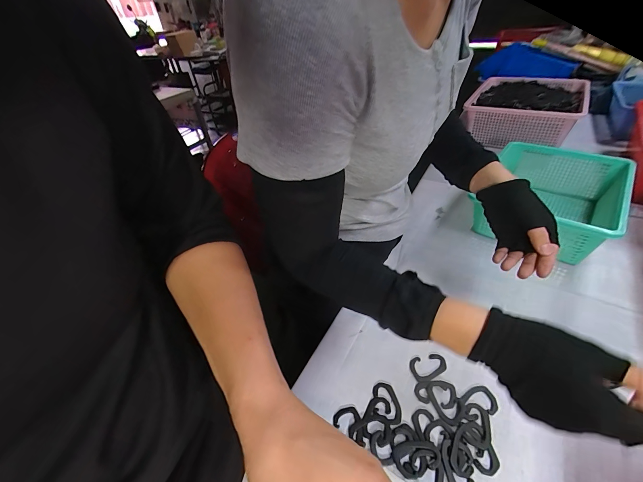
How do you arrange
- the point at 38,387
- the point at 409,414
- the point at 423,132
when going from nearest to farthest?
1. the point at 38,387
2. the point at 423,132
3. the point at 409,414

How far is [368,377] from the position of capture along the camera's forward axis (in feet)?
1.41

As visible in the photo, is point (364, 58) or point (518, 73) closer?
point (364, 58)

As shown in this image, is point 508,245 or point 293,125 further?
point 508,245

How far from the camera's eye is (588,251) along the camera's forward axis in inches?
21.01

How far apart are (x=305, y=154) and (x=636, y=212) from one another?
2.846 ft

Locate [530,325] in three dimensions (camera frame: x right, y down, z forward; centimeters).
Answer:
(16.8, 6.8, 23.9)

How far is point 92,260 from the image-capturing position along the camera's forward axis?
17.3 cm

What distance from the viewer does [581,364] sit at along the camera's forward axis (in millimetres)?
222

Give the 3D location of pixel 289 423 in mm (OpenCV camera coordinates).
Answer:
(-17, 96, 156)

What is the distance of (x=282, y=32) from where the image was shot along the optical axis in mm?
172

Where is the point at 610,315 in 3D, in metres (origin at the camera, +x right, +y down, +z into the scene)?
(0.464, 0.120, 0.476)

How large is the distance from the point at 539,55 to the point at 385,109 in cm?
163.8

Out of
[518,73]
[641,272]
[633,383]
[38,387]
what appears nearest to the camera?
[38,387]

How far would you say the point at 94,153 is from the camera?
15.3 cm

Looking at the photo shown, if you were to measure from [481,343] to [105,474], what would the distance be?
11.21 inches

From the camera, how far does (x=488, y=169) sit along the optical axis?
16.79 inches

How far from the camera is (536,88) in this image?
1157 millimetres

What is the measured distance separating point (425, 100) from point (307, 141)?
0.16 meters

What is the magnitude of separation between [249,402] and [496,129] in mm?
1175

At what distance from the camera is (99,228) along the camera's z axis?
167mm

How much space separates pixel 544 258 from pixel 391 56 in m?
0.31

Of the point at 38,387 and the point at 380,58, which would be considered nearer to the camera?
the point at 38,387
